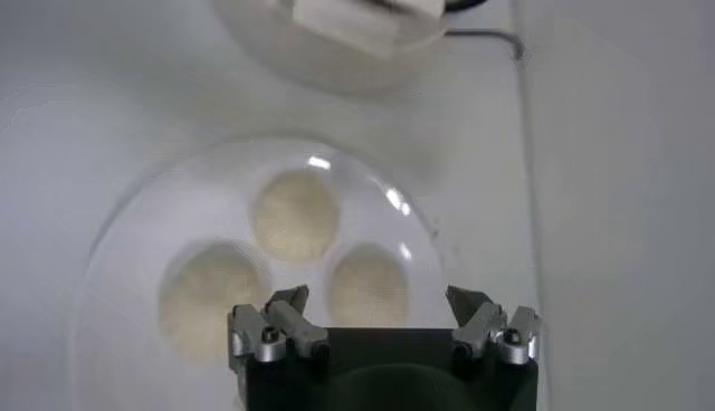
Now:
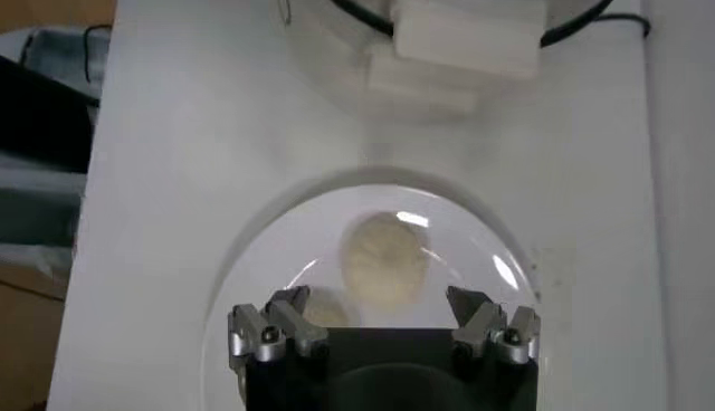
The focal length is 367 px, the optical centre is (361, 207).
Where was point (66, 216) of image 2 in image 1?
out of view
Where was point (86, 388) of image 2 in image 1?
out of view
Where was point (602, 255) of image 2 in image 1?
[499, 222]
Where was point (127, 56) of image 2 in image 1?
out of view
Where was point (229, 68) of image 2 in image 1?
out of view
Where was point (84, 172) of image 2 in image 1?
out of view
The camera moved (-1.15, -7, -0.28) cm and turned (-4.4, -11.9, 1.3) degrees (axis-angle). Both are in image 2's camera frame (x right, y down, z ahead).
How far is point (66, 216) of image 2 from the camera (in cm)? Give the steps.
Same point in image 1: out of view, so can't triangulate
Estimated depth ≈ 82.1 cm
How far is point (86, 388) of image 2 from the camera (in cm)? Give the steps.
Same point in image 1: out of view, so can't triangulate
Estimated depth ≈ 31.7 cm
